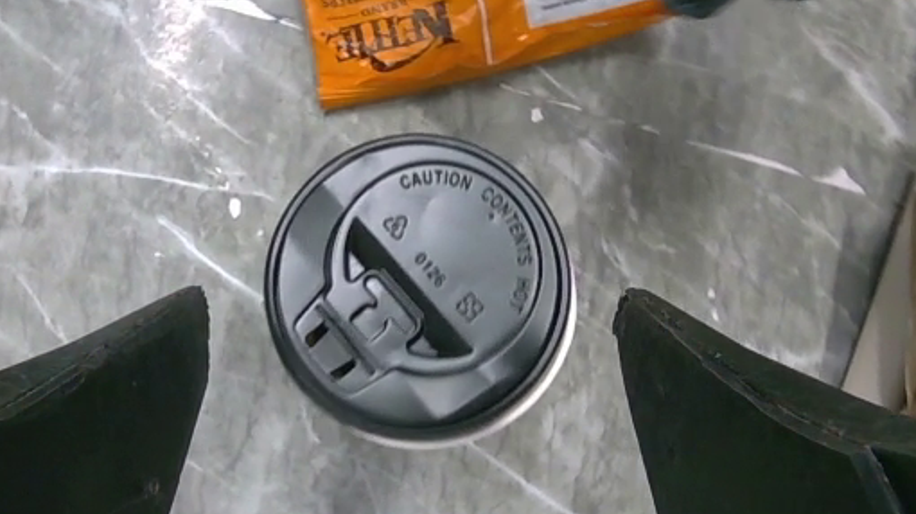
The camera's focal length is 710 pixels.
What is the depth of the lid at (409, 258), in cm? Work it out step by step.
True size ≈ 8.9 cm
Edges: (379, 141), (457, 440)
Apparent size = √((457 − 379)² + (440 − 141)²) = 309 px
Depth = focal length × true size ÷ apparent size = 710 × 8.9 ÷ 309 = 20.4 cm
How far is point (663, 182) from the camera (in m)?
0.34
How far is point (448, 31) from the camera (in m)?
0.30
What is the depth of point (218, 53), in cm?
30.8
